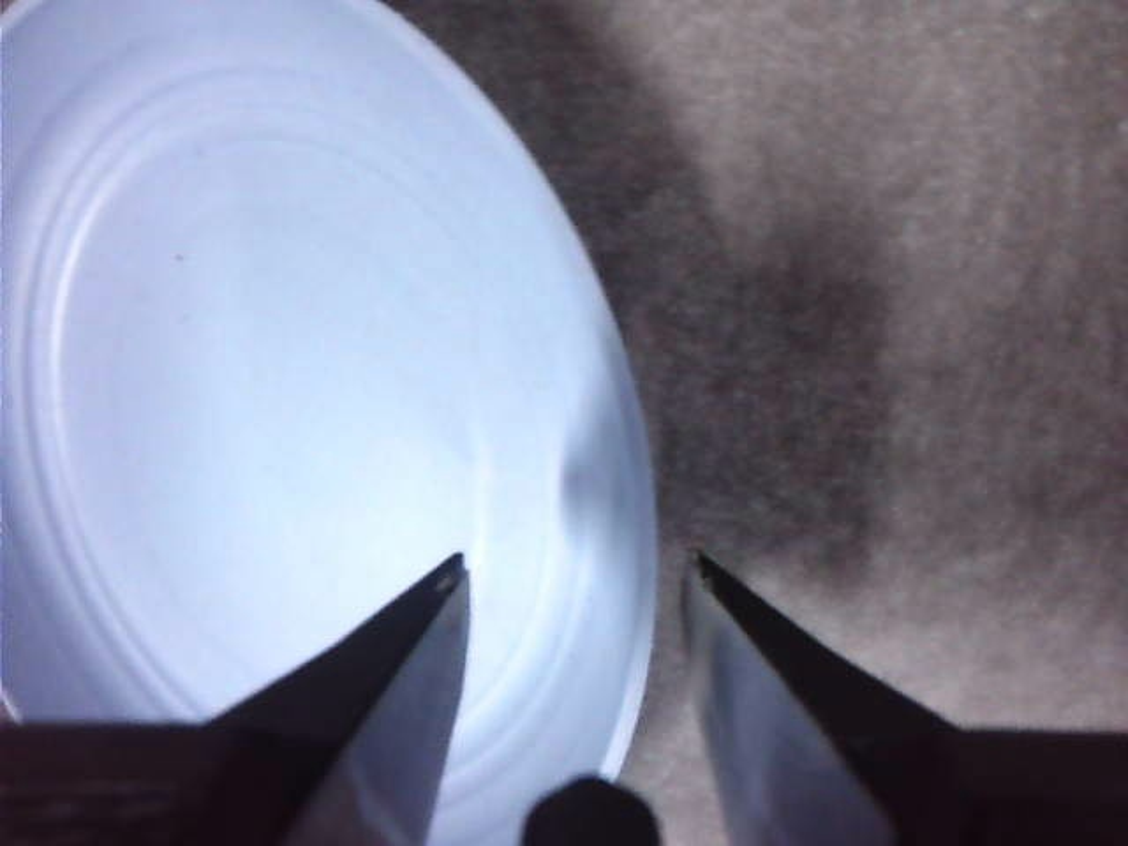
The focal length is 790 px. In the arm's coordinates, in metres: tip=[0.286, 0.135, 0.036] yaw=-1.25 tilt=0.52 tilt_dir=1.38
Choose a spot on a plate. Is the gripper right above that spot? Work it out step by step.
Plate: pixel (314, 360)
Spot straight below the gripper: (599, 601)
Gap right in the picture ≈ -0.059 m
Gap up in the picture ≈ 0.038 m
Picture right, in the arm's axes = (cos(yaw), sin(yaw)) = (cos(-1.25), sin(-1.25)) = (0.315, -0.949)
Picture up, in the arm's axes = (-sin(yaw), cos(yaw)) = (0.949, 0.315)
Move = gap right × picture right + gap up × picture up = -0.059 × (0.315, -0.949) + 0.038 × (0.949, 0.315) = (0.017, 0.068) m
Goal = tip + move = (0.286, 0.135) + (0.017, 0.068) = (0.303, 0.203) m
Length of the move = √(0.017² + 0.068²) = 0.070 m
Lined up (within 0.02 m)? 0.070 ≥ 0.02, so no
